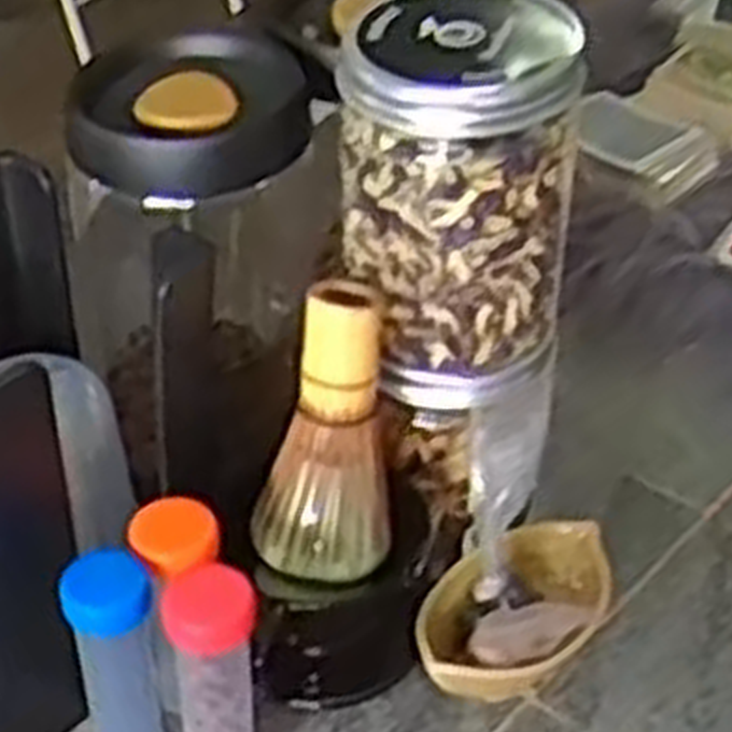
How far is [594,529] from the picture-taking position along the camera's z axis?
0.67 meters

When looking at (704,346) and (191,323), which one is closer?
(191,323)

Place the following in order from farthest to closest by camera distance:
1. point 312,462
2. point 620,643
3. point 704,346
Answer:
1. point 704,346
2. point 620,643
3. point 312,462

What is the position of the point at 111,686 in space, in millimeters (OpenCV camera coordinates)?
(-102, 129, 585)

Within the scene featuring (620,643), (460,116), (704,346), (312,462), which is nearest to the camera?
(460,116)

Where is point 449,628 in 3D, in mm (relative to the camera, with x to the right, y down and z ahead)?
(37, 116, 656)

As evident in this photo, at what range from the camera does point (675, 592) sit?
0.71 meters

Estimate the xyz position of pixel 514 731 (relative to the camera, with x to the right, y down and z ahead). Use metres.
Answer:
(0.064, 0.158, 0.643)

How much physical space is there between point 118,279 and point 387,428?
5.30 inches

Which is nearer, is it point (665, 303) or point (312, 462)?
point (312, 462)

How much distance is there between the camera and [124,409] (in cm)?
68.6

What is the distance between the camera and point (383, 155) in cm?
56.7

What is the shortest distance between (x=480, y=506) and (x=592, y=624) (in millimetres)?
69

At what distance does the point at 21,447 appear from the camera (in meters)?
0.53

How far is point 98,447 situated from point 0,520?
0.12 m

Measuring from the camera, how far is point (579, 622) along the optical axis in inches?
23.96

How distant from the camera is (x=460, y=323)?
0.61m

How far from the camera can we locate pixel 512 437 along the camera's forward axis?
63.3 centimetres

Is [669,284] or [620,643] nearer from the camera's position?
[620,643]

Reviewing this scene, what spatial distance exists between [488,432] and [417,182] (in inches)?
4.74

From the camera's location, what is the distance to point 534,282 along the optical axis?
0.61 m

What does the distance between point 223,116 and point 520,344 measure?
0.505 ft

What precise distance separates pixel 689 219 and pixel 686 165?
5.6 cm
